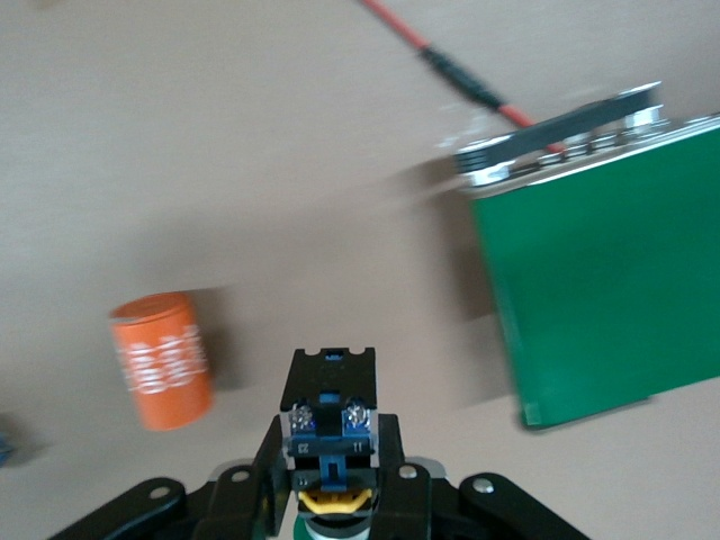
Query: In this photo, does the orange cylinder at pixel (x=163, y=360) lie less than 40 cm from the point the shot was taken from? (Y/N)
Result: Y
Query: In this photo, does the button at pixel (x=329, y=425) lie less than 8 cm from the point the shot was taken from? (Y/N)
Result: N
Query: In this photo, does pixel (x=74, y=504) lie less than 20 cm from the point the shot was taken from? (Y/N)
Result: N
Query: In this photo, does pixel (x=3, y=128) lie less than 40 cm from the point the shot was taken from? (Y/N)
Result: Y
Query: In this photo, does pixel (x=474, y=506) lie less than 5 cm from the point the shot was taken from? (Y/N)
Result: N
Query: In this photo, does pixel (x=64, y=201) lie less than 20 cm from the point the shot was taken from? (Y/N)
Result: N
